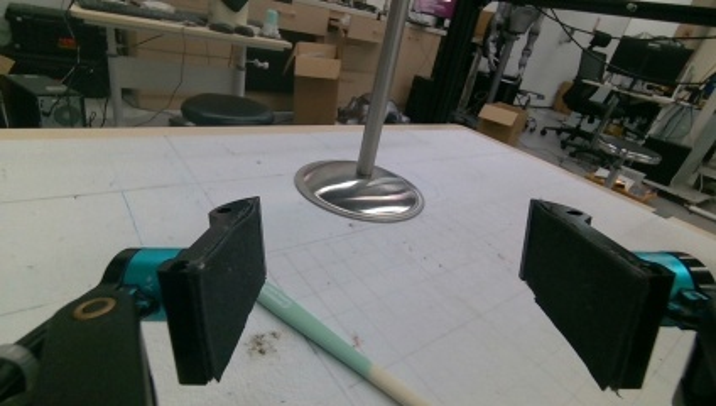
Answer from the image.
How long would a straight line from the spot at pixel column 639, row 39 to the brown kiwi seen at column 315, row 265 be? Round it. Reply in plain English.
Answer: This photo doesn't show any brown kiwi.
500 millimeters: is the handle seen at column 326, row 339 farther than that from the camera?
Answer: No
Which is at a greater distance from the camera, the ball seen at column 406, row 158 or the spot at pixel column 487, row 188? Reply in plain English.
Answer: I can't tell, because I don't see any ball.
